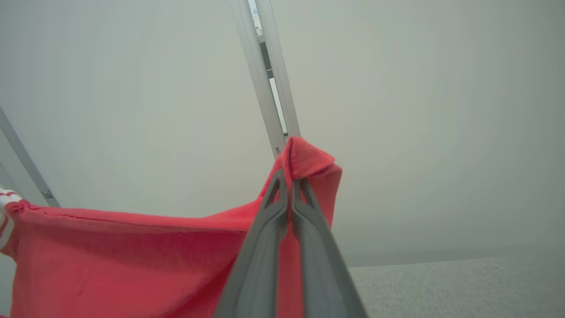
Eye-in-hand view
[request] Please tell me the depth of pixel [51, 98] as seen from the camera. (in centimetres)
[reply] 65.5 cm.
[request] Any idea how far pixel [132, 134] is from pixel [252, 143] in centimetres?
[reply] 37.3 cm.
[request] Give me the depth of pixel [252, 143]. (in centimetres)
[reply] 56.5 cm.
[request] Let me check the distance from pixel [90, 81] to pixel [362, 118]. (in centimetres)
[reply] 75.2 cm.
